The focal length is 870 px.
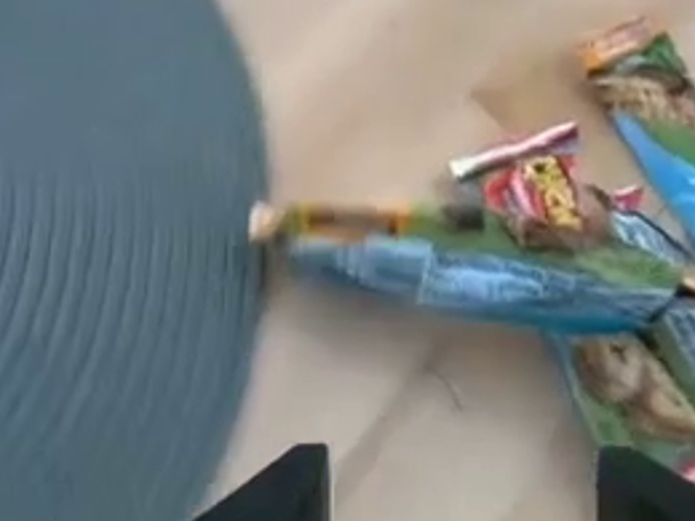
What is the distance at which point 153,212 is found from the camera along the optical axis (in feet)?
0.82

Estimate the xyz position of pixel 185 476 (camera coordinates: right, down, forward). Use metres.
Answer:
(-0.042, 0.057, 0.225)

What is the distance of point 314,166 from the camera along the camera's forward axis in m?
0.28

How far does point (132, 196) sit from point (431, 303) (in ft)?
0.30

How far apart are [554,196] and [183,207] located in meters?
0.11

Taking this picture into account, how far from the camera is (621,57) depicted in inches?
12.49

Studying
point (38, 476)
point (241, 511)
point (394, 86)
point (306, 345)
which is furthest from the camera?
point (394, 86)

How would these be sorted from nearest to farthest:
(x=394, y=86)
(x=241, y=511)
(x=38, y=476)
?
(x=241, y=511)
(x=38, y=476)
(x=394, y=86)

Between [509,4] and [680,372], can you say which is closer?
[680,372]

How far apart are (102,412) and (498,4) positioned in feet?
0.67

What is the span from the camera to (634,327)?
0.24 meters

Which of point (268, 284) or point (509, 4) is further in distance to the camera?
point (509, 4)

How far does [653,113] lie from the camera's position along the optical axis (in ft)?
1.01

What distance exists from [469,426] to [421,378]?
21 mm

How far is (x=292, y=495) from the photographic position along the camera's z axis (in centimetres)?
8.7

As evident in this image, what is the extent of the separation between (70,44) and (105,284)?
7.6 cm

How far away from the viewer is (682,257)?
0.869 feet

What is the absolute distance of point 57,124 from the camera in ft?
0.83

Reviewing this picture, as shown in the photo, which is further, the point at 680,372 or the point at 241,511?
the point at 680,372

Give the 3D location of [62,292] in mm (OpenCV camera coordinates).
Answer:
(-76, 9, 234)

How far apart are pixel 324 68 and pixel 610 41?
0.361 feet

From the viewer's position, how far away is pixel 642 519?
0.09 m

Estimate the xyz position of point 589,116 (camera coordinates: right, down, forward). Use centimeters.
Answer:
(8.8, -5.2, 31.8)
